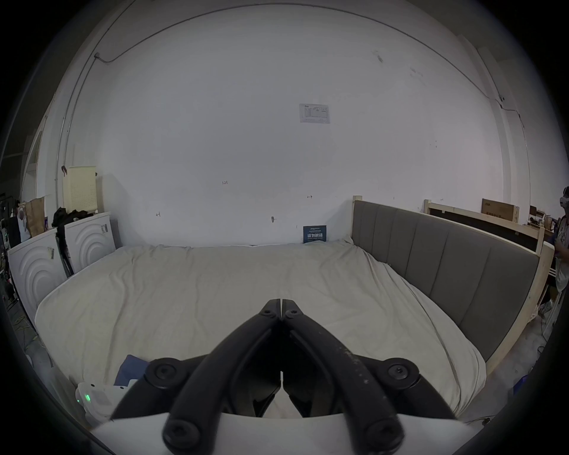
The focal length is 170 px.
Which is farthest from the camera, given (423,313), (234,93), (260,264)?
(234,93)

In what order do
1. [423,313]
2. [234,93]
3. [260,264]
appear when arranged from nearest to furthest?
[423,313], [260,264], [234,93]

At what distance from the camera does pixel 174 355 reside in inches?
11.61

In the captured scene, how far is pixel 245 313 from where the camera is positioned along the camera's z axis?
49.4 centimetres

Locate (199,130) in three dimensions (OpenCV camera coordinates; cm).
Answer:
(-64.4, -73.1, 102.4)

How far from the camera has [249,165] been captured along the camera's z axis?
3.644 ft

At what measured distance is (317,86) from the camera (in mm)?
982

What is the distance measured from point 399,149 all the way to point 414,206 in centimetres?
52.0

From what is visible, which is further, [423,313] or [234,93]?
[234,93]

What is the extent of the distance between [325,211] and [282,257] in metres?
0.50

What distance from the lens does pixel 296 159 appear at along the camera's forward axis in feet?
3.67

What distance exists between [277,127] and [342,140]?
0.48 meters

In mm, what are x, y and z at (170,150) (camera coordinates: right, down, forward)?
(-905, -614, 1040)

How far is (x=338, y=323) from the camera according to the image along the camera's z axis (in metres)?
0.43

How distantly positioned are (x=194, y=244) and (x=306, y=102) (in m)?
1.39

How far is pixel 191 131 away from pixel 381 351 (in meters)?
1.59

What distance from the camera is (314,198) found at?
3.890 ft

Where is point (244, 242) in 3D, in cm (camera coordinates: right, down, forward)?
(-30.1, 11.0, 123.1)

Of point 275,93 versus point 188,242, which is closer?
point 275,93

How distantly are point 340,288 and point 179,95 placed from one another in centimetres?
174.7

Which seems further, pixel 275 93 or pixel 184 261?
pixel 275 93

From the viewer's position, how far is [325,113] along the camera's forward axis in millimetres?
1043

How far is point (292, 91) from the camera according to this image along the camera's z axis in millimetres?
988
